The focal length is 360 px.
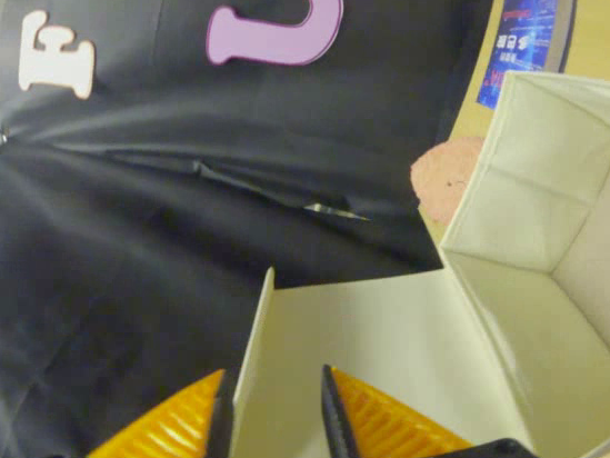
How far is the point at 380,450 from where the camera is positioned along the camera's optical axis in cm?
8.5

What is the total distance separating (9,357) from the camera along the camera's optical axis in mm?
405

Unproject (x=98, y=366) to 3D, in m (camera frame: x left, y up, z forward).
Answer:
(0.313, -0.244, 0.459)

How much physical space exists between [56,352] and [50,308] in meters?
0.103

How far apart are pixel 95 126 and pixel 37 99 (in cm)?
25.1

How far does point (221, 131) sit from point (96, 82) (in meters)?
0.392

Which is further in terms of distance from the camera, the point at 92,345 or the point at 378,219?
the point at 378,219

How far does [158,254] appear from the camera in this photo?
67.2 cm

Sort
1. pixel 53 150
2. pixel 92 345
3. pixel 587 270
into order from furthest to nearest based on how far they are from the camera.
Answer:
pixel 53 150 > pixel 92 345 > pixel 587 270

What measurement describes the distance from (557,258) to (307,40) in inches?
27.26

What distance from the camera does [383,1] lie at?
64.0cm

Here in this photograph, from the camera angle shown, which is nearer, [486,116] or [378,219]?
[486,116]

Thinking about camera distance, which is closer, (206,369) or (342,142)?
(206,369)

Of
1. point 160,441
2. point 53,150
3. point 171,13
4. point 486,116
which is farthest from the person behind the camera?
point 53,150

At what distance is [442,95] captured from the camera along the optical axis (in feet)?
2.452

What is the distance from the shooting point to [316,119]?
31.71 inches

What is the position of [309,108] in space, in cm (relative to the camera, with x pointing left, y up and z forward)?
(-1.4, 31.6, 79.3)

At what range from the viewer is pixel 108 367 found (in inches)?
18.25

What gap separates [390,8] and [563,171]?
62.3 centimetres

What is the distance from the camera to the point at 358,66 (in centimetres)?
73.2

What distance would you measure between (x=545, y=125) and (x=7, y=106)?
4.352 ft

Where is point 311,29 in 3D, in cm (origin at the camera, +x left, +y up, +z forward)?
(-2.4, 50.3, 69.3)

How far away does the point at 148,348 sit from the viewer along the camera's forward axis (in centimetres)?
51.4
